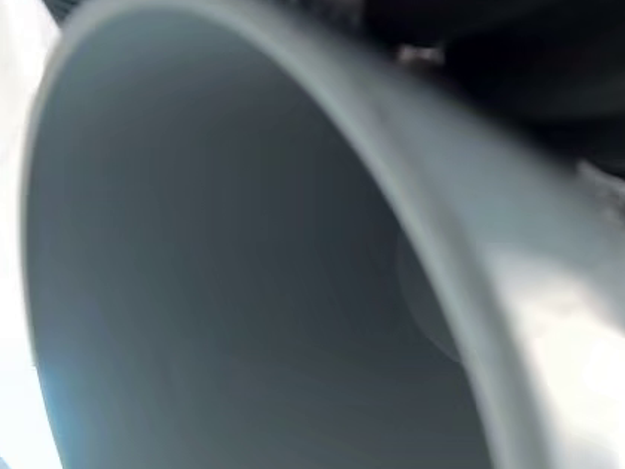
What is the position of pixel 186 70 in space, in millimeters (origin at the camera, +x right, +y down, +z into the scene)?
(-23, -30, 83)

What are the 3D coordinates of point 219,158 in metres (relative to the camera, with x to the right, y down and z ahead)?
(-0.022, -0.018, 0.107)

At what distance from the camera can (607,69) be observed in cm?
5.5

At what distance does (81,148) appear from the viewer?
9.0cm

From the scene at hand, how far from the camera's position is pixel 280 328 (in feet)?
0.415

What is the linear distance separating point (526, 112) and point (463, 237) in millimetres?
28

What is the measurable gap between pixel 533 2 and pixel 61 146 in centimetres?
8.4

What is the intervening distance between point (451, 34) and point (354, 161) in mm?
69

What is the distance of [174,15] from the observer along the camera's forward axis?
0.218ft

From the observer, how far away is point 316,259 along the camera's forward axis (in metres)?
0.133

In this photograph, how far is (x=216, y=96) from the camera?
9.2 cm

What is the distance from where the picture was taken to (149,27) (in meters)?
0.069

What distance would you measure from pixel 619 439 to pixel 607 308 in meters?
0.016

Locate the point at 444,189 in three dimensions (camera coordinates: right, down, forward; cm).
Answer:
(1.3, -0.4, 4.6)

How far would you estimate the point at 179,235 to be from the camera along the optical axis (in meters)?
0.112

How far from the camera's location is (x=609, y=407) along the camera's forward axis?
0.055m

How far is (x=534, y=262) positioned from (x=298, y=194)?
0.079 m
